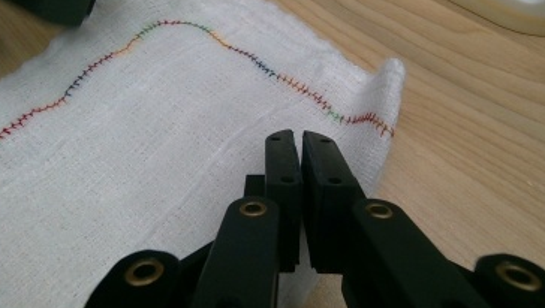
Query: 4 cm: is the point at column 92, row 211 farther than that from the camera? True or false?
Result: True.
Query: Measure the straight-line distance from the point at column 458, row 196 to the point at column 169, row 213.
Result: Approx. 9.9 cm.
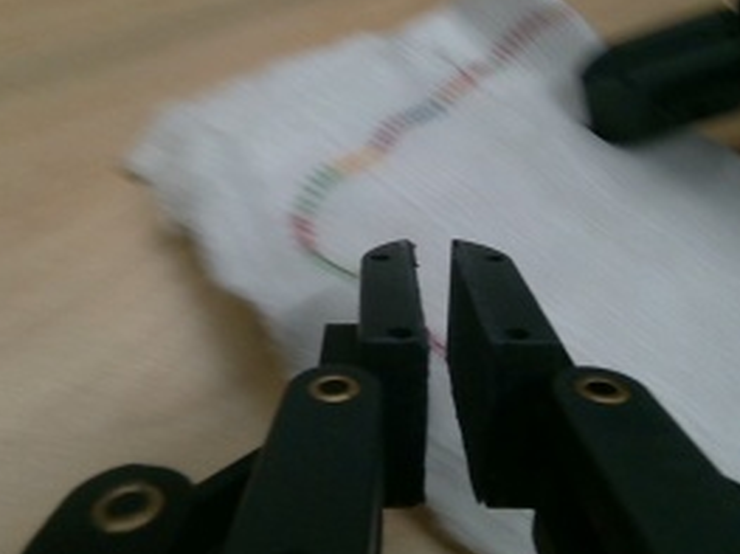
Query: 22 cm: is the point at column 63, row 37 farther than that from the camera? True or false?
Result: False.
Query: Measure the straight-line distance from the point at column 395, row 451 to the point at column 153, row 310.
Result: Approx. 6.9 cm.
